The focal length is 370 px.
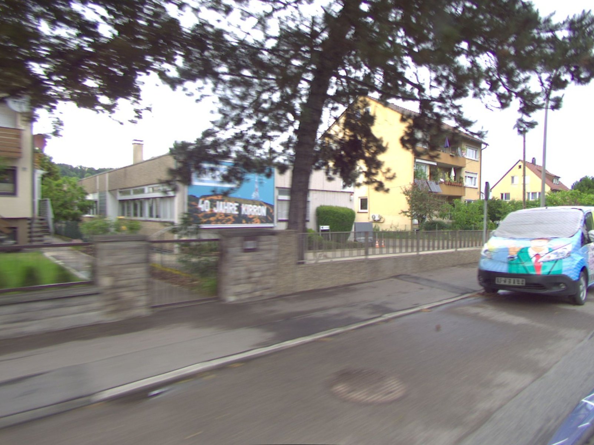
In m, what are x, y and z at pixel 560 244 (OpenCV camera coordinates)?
(4.69, 0.39, 6.55)

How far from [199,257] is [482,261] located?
584cm

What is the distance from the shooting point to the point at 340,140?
1146 cm

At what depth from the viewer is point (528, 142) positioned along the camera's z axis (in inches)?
854

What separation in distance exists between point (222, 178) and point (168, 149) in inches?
65.2

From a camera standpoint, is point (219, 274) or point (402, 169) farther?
point (402, 169)

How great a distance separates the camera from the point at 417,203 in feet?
89.6

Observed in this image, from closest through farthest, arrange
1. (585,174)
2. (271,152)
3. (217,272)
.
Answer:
(217,272)
(271,152)
(585,174)

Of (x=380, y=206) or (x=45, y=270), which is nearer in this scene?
(x=45, y=270)

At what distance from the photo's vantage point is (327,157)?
41.3 ft

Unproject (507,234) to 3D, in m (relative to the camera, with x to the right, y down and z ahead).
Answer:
(4.40, 0.23, 7.69)

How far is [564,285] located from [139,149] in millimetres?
30586

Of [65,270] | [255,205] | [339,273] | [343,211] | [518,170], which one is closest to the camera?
[65,270]

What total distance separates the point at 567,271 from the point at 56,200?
3221 centimetres

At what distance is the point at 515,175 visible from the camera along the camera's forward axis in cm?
6313

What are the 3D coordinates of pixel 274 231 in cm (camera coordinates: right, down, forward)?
(-40, 16, 662)

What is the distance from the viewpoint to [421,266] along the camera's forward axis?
9.96 metres

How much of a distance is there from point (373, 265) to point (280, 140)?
5.43 meters

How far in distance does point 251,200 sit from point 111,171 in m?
11.9

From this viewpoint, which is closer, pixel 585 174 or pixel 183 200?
pixel 183 200

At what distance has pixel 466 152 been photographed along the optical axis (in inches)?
1332

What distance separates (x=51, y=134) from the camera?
9.78 m

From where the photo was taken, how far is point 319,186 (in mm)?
22688
